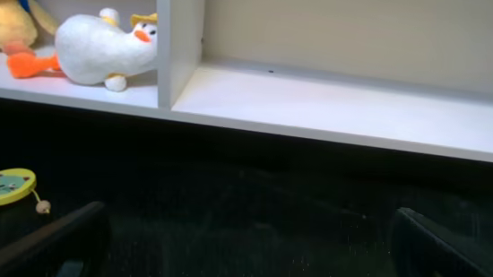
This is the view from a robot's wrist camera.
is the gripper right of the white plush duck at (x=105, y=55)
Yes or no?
Yes.

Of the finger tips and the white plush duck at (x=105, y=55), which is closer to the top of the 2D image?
The white plush duck at (x=105, y=55).

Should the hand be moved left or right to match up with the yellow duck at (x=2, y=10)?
left

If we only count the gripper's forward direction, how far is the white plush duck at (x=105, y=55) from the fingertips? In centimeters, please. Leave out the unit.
22.9

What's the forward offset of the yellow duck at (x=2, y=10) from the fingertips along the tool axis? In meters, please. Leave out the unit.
0.312

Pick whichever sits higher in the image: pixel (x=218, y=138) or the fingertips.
Pixel (x=218, y=138).

